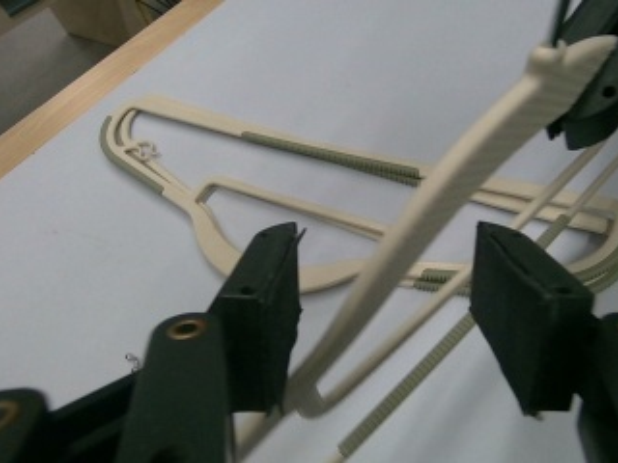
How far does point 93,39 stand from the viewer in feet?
5.785

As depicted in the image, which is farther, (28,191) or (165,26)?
(165,26)

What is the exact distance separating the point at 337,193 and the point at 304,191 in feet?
0.080

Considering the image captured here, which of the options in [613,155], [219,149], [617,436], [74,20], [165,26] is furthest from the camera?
[74,20]

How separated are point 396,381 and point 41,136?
421mm

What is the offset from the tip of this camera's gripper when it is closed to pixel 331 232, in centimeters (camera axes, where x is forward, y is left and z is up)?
(16.9, 0.4, 0.7)

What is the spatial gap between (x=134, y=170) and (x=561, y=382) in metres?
0.339

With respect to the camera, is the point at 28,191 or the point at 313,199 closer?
the point at 313,199

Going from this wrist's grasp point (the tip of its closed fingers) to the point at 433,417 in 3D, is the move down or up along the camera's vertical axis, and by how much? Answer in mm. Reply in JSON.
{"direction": "down", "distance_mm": 86}

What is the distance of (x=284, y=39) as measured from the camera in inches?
16.79

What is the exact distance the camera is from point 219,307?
0.078 meters

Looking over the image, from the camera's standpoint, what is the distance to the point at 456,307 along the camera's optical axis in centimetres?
23.5

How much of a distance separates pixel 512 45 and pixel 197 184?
0.296 m

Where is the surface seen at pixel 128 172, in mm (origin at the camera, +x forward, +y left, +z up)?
(354, 146, 48)

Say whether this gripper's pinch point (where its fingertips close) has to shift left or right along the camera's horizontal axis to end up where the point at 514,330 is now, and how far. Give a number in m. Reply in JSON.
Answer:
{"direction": "right", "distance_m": 0.021}

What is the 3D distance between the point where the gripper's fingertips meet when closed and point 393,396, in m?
0.126

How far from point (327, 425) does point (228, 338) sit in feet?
0.522

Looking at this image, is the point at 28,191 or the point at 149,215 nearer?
the point at 149,215

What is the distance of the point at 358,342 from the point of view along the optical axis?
0.774 ft

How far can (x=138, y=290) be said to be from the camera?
285mm

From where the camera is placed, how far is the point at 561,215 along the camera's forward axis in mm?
248

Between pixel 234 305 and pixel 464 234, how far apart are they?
8.52 inches

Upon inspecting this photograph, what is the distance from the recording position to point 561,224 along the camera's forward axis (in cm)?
24.4

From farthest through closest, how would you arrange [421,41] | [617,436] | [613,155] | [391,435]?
[421,41], [613,155], [391,435], [617,436]

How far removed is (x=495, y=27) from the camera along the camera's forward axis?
375mm

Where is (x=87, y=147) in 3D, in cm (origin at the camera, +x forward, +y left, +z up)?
(38.2, 19.2, 7.4)

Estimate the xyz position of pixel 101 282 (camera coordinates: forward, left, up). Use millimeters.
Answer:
(294, 139, -35)
